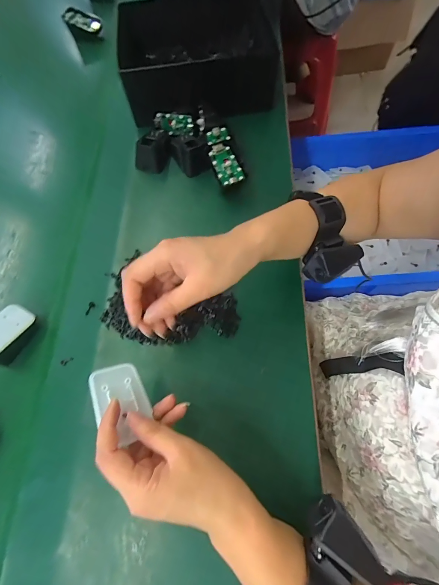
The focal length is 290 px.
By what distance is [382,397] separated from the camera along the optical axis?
1.065 feet

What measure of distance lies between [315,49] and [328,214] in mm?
1097

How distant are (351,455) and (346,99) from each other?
65.10 inches

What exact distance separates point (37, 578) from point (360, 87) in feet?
6.335

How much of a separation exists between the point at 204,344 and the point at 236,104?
0.375 metres

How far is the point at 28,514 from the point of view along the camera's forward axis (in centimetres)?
27.8

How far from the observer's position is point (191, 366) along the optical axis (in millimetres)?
327

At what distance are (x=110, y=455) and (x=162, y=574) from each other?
0.485ft

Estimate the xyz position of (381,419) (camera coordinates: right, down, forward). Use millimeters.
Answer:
(179, 140, 319)

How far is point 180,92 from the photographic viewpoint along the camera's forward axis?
420mm

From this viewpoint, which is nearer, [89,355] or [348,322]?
[89,355]

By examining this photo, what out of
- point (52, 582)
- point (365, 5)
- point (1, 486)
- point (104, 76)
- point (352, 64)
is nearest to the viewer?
point (52, 582)

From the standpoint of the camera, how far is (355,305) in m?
0.465

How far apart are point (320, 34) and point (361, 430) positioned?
116.9cm

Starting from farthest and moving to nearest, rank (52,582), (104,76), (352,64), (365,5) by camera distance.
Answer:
(352,64), (365,5), (104,76), (52,582)

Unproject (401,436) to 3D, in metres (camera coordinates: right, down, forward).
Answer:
(0.189, 0.150, 0.301)

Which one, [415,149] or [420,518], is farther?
[415,149]

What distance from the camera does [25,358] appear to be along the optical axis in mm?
346

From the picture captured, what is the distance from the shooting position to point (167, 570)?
0.853 feet

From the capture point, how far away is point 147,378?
32.2 centimetres

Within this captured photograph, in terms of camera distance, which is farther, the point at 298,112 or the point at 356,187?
the point at 298,112

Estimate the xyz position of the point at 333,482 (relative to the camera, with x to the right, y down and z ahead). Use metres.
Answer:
(0.148, 0.246, 0.374)

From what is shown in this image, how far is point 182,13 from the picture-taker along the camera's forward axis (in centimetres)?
47.1
